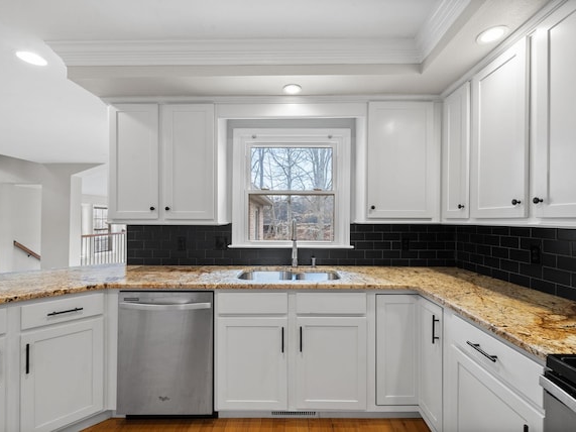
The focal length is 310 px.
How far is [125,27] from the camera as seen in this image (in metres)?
1.92

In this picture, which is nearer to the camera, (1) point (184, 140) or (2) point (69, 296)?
(2) point (69, 296)

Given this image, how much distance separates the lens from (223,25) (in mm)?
1878

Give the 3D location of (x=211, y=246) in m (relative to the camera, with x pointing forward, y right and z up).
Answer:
(2.69, -0.67, -0.27)

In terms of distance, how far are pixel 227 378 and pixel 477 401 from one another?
140cm

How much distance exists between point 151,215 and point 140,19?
130 centimetres

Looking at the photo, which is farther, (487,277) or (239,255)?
(239,255)

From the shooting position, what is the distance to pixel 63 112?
339 cm

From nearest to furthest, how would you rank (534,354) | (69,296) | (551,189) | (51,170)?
(534,354), (551,189), (69,296), (51,170)

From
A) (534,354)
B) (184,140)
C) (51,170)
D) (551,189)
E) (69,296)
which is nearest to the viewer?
(534,354)

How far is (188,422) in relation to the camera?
2.01 metres

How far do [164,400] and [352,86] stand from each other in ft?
8.10

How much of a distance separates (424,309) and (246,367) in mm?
1175

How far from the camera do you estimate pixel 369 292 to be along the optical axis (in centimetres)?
197

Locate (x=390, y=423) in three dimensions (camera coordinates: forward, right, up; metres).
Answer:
(1.98, 0.67, -1.34)

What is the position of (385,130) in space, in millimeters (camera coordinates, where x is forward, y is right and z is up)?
(2320, 746, 648)

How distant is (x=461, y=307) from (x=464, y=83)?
4.72ft

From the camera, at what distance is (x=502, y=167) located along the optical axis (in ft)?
5.23

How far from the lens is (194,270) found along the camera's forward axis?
2448mm

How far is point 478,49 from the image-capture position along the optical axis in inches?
67.0

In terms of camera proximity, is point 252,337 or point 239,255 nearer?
point 252,337

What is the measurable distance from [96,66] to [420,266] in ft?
9.40

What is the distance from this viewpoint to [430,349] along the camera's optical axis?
1783 mm
